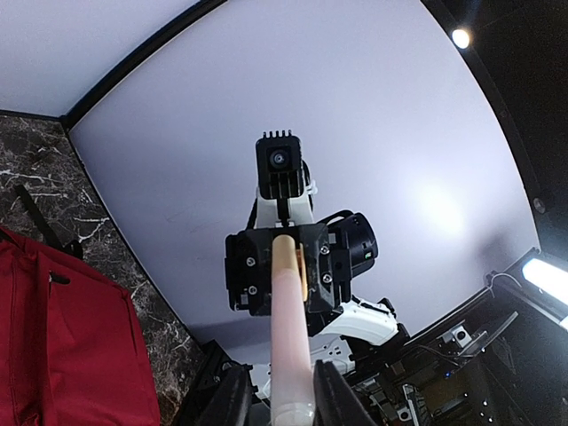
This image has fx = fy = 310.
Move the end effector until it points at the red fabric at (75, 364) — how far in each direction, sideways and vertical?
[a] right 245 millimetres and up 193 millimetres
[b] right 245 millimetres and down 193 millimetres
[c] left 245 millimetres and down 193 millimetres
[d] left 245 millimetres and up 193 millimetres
c
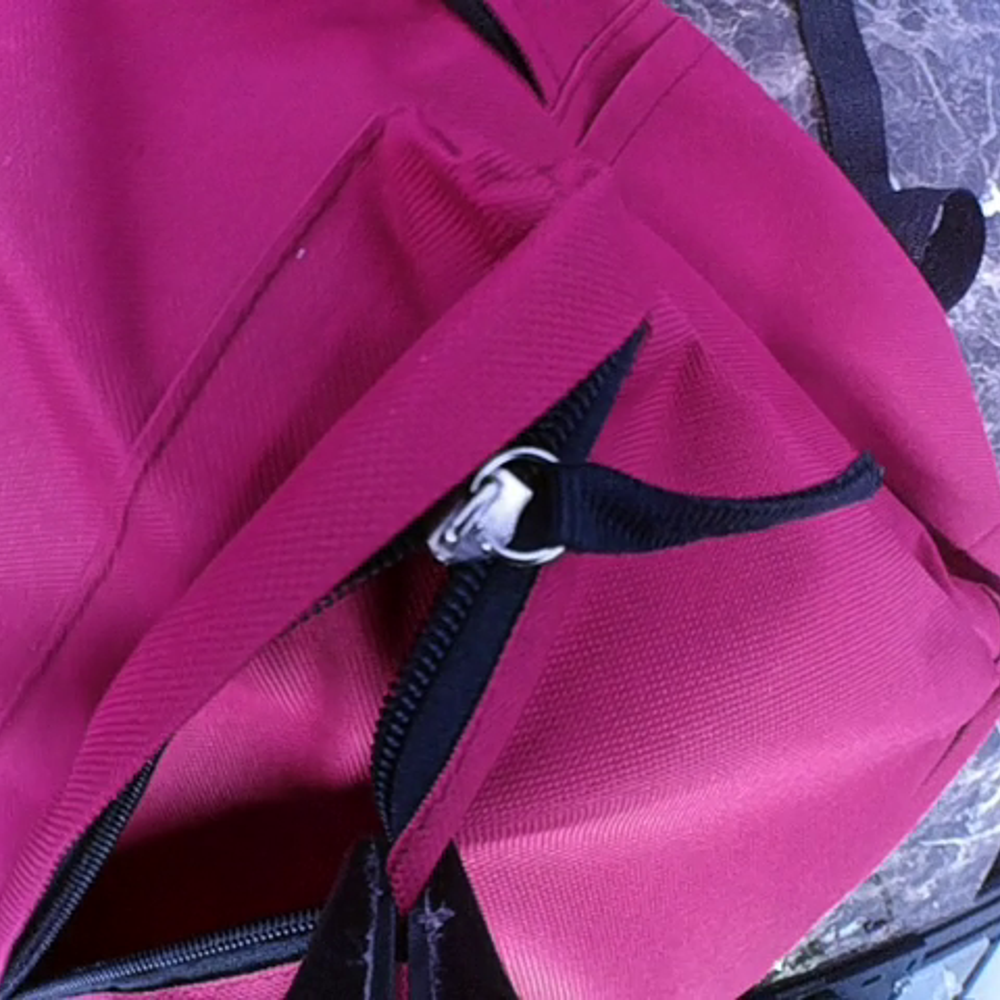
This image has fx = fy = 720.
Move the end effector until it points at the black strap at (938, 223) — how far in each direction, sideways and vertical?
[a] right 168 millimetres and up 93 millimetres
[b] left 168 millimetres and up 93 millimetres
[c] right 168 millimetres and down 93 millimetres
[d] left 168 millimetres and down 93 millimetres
a
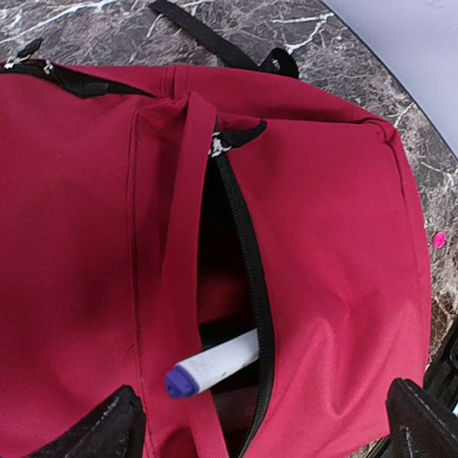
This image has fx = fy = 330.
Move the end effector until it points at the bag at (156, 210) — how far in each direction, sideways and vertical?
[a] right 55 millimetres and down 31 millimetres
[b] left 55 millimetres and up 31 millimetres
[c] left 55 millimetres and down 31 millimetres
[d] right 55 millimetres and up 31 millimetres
b
